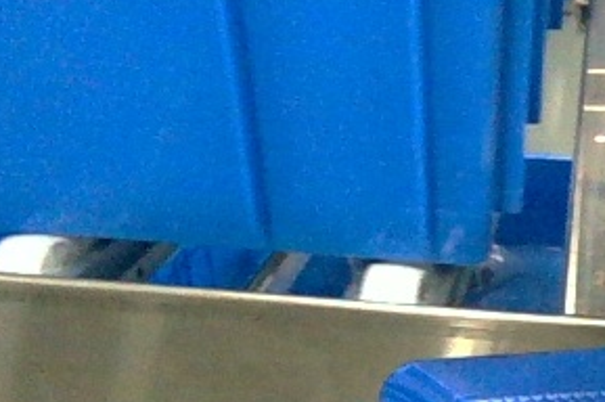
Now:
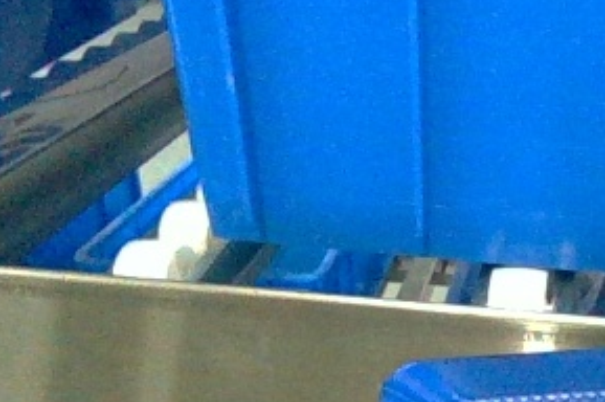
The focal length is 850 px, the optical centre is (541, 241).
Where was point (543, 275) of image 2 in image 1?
[35, 242]
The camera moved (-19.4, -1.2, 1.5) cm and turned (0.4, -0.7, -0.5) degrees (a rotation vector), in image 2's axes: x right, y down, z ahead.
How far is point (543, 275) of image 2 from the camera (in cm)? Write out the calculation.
Match in image 1: (35, 242)
Lens distortion: small
With the camera's turn undone = (35, 242) rotated by (-0.4, 0.7, 0.5) degrees = (49, 244)
Shift in x = 49 − 543 = -494 px
Pixels from centre = 49 − 541 = -492 px
Depth = (focal length × move right − pixels from centre × move ahead) ÷ shift = (850 × (-19.4) − (-492) × 1.5) ÷ (-494) = (-16490 − (-738)) ÷ (-494) = -15752 ÷ (-494) = 31.9 cm
